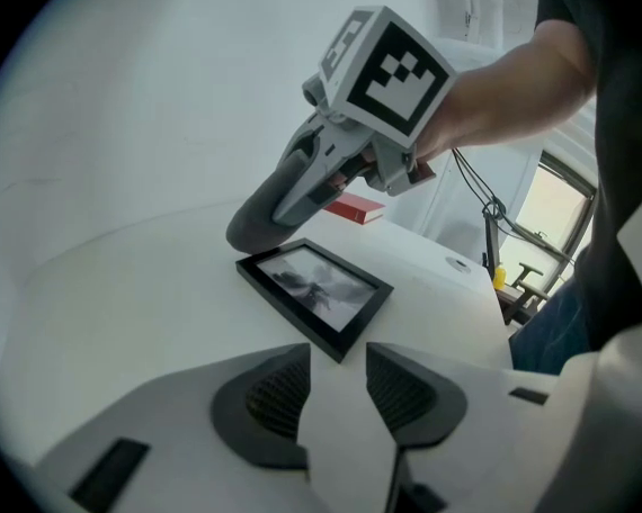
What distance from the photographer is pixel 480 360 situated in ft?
0.397

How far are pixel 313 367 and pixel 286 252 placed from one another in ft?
0.503

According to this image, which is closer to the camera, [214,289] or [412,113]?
[412,113]

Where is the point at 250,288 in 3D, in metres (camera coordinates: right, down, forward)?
(-0.076, 0.034, 0.175)

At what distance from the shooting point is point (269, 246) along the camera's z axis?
200 mm

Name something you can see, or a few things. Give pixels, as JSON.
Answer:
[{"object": "white table", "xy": [145, 302]}]

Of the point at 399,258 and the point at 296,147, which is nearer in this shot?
the point at 296,147

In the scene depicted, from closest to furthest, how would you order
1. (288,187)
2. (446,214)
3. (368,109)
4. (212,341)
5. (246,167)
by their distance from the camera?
(368,109) → (212,341) → (288,187) → (246,167) → (446,214)

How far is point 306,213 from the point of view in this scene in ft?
0.522

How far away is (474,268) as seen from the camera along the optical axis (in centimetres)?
32.1

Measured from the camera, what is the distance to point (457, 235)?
4.397 ft

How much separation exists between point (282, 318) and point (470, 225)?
1.831 meters

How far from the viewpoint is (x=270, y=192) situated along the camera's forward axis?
6.20 inches

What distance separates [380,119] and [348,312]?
0.516 ft

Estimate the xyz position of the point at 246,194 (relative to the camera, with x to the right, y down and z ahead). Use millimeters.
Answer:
(-201, -167, 427)

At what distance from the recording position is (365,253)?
0.284m

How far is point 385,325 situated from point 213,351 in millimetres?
158

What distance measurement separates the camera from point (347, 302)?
17.2 cm
